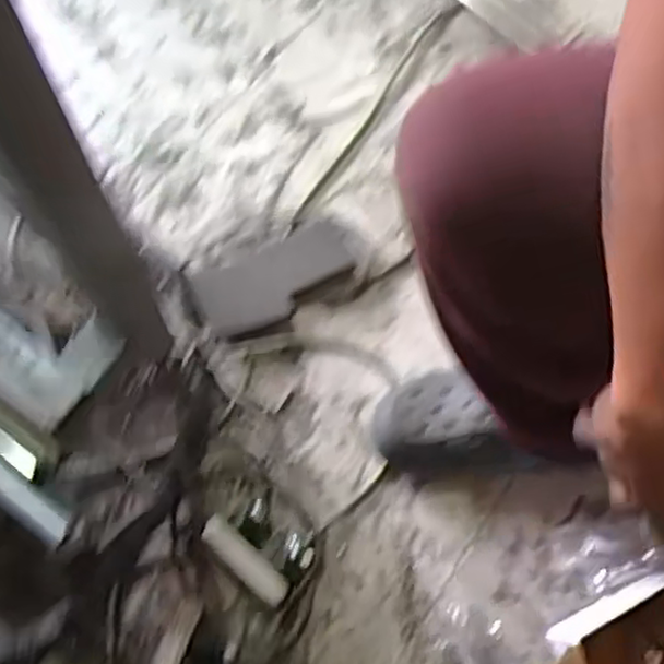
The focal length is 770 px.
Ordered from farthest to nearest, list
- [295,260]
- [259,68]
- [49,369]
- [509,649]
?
[259,68], [295,260], [509,649], [49,369]

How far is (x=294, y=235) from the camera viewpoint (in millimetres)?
1002

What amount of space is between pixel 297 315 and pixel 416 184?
1.720ft

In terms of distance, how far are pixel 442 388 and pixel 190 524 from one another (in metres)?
0.323

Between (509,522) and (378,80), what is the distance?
642 millimetres

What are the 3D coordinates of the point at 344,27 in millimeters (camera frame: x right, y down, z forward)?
(19, -451, 1141)

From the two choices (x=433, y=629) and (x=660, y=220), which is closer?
(x=660, y=220)

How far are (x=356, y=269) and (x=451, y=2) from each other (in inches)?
18.49

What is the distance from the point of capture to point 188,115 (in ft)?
3.585

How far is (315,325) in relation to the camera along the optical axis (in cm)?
96.2

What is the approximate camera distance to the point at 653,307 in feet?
1.242

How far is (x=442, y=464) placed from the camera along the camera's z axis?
880mm

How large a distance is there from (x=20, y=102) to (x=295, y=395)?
20.66 inches

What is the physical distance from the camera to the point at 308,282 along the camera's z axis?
3.204 feet

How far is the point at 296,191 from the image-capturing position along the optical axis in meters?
1.038

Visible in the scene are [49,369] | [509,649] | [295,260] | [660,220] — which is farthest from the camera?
[295,260]

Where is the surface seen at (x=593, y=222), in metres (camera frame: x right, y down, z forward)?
(0.148, -0.062, 0.435)

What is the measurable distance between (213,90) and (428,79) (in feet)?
1.035

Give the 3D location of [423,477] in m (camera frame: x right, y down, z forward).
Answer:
(0.105, 0.167, 0.886)

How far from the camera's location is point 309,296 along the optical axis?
96.7 cm

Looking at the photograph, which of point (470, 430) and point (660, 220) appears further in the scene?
point (470, 430)

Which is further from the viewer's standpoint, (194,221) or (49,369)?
(194,221)

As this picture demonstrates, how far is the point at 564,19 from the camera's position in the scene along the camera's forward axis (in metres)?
1.136
